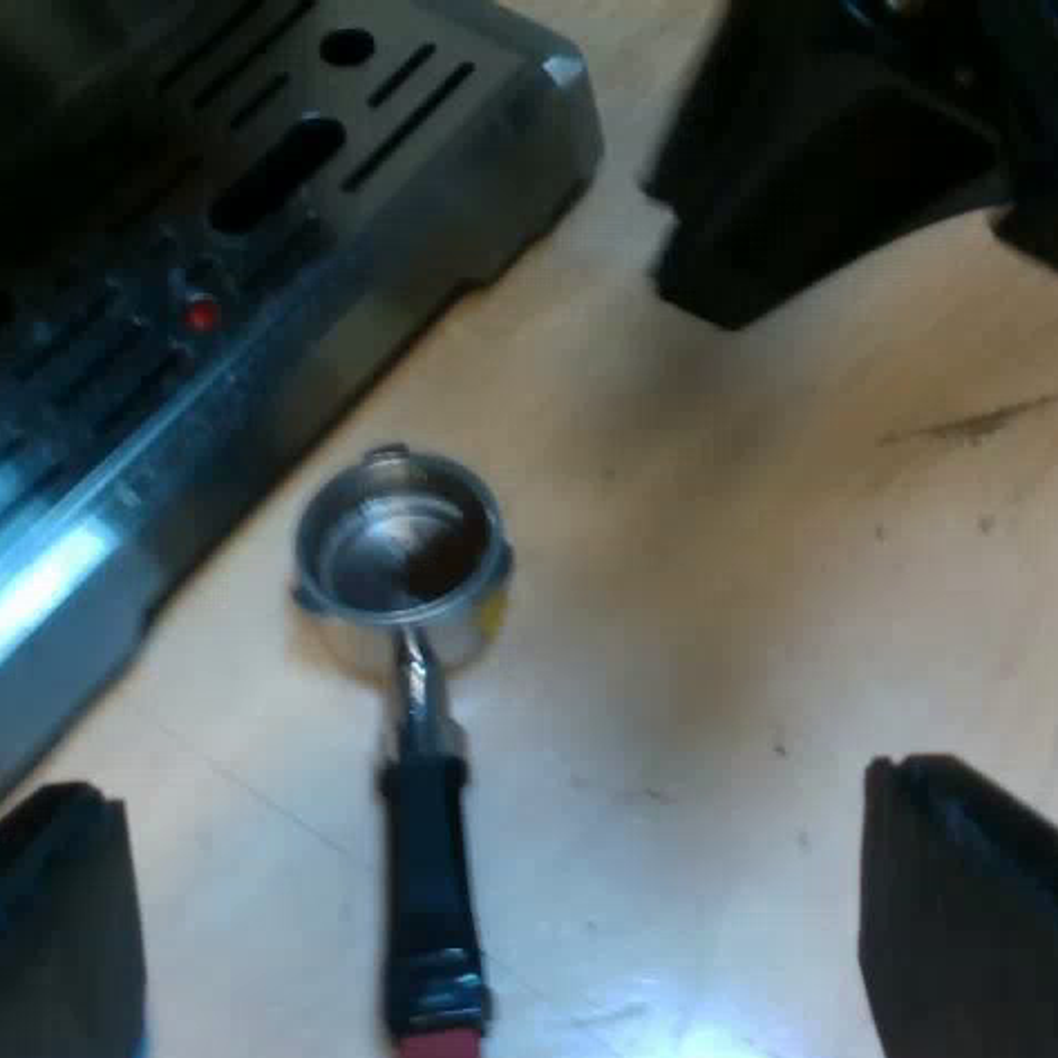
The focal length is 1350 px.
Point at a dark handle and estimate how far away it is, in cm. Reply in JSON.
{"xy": [437, 994], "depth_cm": 33.2}
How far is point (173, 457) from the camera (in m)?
0.379
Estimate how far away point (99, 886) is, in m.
0.109
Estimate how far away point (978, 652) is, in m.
0.398
